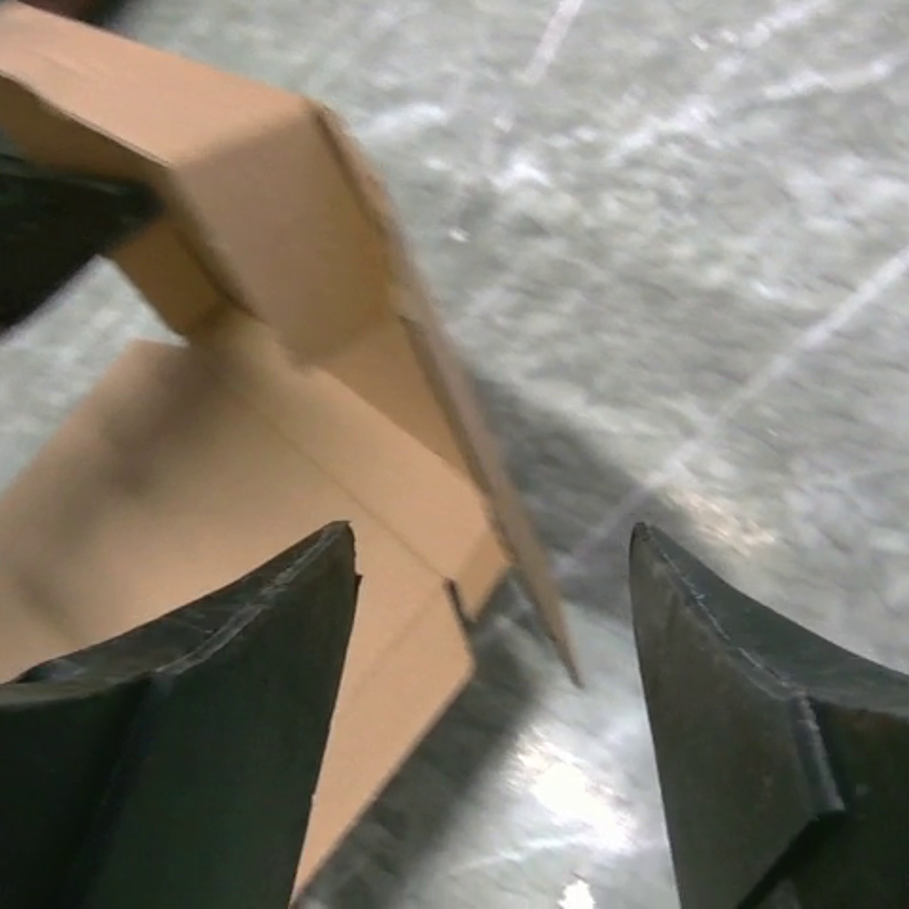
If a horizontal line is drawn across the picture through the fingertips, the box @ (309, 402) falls above it.
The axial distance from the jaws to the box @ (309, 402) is 116 millimeters.
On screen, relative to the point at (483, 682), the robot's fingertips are higher.
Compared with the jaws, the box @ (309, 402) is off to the left.
